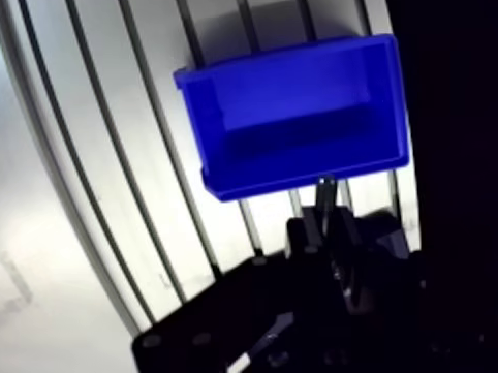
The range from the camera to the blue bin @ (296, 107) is 349 millimetres.
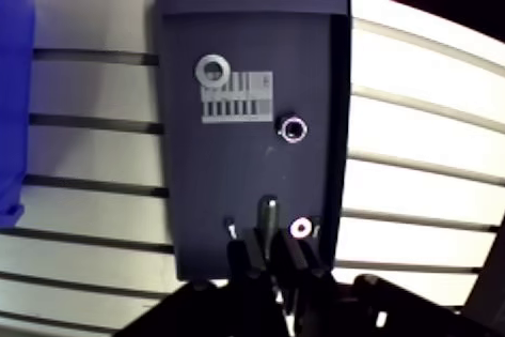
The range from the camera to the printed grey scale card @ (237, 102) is 279 millimetres.
